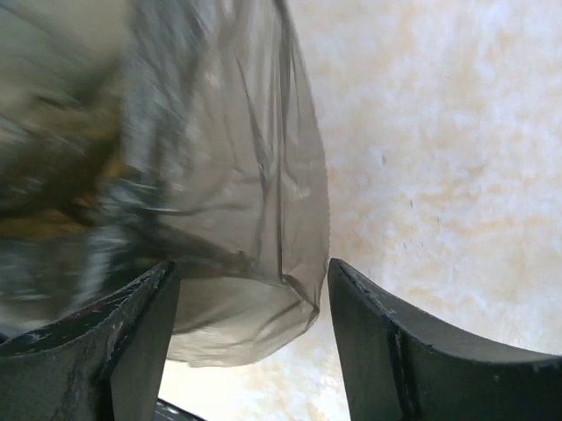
Between the point at (x=529, y=146) and the point at (x=328, y=148), the nearer to the camera turns out to be the point at (x=529, y=146).
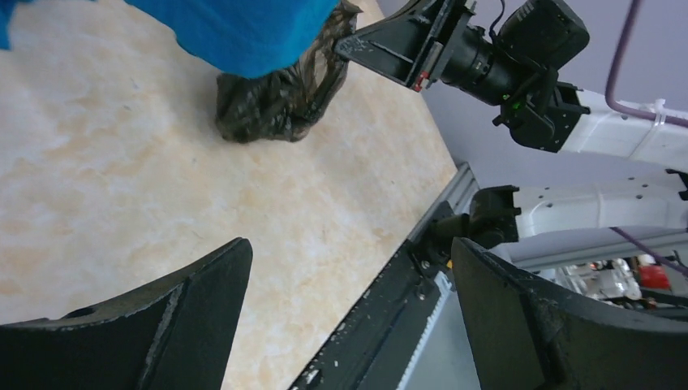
Between the point at (x=166, y=371) and the point at (x=16, y=275), the nearer to the camera turns out to be the point at (x=166, y=371).
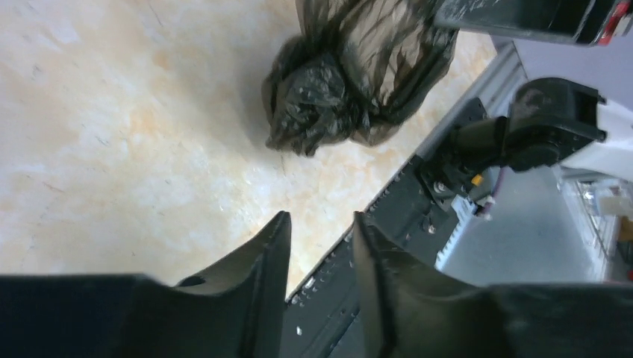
Between the point at (x=182, y=152) and the point at (x=302, y=198), the nearer to the camera turns out to be the point at (x=182, y=152).
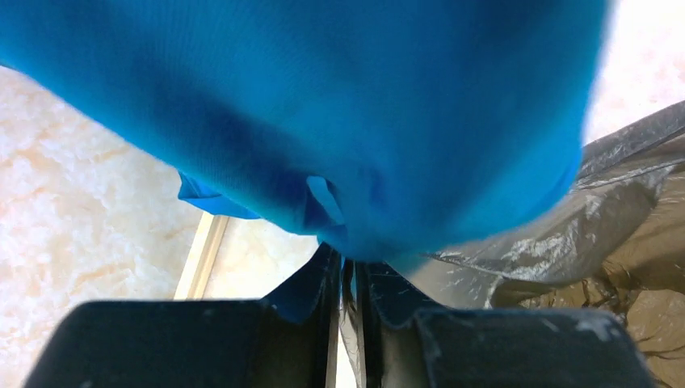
Between the point at (x=624, y=34) and the point at (x=238, y=364), the nearer to the camera turns out to be the point at (x=238, y=364).
